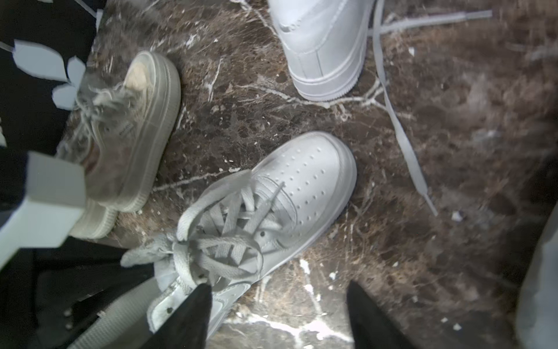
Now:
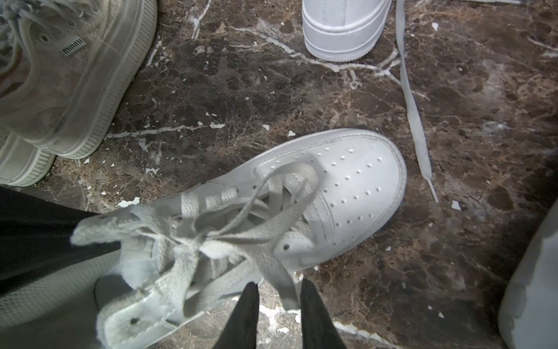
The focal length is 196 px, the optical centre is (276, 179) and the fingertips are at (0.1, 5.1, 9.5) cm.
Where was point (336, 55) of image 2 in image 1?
[325, 94]
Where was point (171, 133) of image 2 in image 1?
[199, 181]
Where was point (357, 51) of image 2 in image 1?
[342, 88]
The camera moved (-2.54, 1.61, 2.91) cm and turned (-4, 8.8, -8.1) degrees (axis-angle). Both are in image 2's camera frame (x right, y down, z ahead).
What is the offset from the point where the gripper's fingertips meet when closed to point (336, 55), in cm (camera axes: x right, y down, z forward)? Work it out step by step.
In image 1: (325, 94)
Lens distortion: small
Corrected for the turn = (325, 94) rotated by (4, -8.8, 8.1) degrees = (307, 86)
Shift in y = 86 − 55 = 31 px
Pixels from centre = 86 − 179 = -93 px
Depth = (focal length × move down − pixels from centre × move ahead) / shift = (196 × 1.61 − (-93) × 2.91) / 31 = (315.56 − (-270.63)) / 31 = 586.19 / 31 = 18.9 cm
Right of the camera ≈ 5.9 cm
Down from the camera ≈ -11.2 cm
Offset = (right, down, depth) − fingertips = (5.9, -11.2, 18.9) − (0.1, 5.1, 9.5) = (5.8, -16.3, 9.4) cm
Would the fingertips close on that exact spot? no
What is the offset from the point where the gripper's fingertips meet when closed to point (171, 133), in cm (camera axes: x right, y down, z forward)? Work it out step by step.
In image 1: (199, 181)
Lens distortion: small, but non-square pixels can throw off triangulation
Estimated depth ≈ 23.3 cm
Right of the camera ≈ -12.5 cm
Down from the camera ≈ -5.1 cm
Offset = (right, down, depth) − fingertips = (-12.5, -5.1, 23.3) − (0.1, 5.1, 9.5) = (-12.6, -10.2, 13.8) cm
Would the fingertips close on that exact spot? no
